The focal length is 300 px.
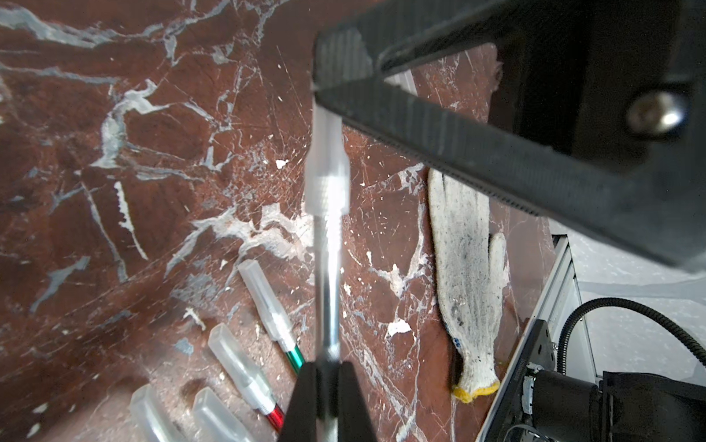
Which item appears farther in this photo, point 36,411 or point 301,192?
point 301,192

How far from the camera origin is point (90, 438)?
0.339 ft

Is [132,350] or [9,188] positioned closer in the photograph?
[9,188]

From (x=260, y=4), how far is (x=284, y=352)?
18.6 cm

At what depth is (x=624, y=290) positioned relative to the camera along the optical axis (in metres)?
0.565

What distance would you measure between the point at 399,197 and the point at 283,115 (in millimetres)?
114

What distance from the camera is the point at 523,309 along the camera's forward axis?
41.1cm

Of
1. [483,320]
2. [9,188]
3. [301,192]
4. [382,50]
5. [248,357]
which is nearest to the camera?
[382,50]

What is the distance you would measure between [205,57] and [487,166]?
0.143 metres

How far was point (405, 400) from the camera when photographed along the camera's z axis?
0.759ft

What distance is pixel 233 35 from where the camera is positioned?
0.151 m

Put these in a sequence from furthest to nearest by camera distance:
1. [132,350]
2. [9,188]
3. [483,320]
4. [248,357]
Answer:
1. [483,320]
2. [248,357]
3. [132,350]
4. [9,188]

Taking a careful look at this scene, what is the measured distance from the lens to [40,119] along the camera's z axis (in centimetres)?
9.6

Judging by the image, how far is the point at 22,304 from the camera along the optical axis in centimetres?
9.2

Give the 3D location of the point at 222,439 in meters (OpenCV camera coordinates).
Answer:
(-0.058, 0.090, 0.130)

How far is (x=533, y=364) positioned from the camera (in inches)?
15.05

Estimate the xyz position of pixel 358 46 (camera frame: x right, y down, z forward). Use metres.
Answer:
(0.001, -0.035, 0.063)

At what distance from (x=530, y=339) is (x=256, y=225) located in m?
0.397

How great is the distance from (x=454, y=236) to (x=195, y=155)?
23.2 cm

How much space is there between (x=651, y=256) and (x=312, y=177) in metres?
0.069

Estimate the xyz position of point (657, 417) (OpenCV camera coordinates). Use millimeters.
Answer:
(251, 152, 277)

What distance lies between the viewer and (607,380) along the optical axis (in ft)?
1.067

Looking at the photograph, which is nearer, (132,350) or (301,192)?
(132,350)
